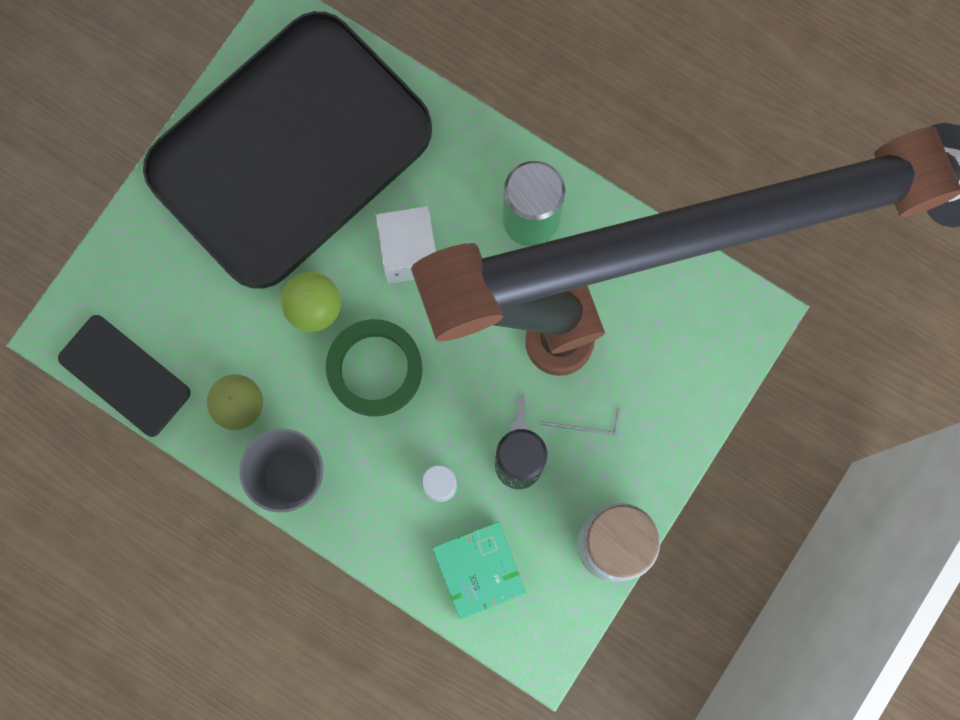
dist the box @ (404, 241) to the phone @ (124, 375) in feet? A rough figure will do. 1 foot.
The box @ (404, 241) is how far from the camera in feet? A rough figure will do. 5 feet.
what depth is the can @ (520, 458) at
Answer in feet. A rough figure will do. 5 feet.
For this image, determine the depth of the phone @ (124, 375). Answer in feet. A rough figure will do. 5 feet.
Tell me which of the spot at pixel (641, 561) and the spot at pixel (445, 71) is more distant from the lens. The spot at pixel (445, 71).
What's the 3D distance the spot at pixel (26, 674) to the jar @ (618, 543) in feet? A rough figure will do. 4 feet.
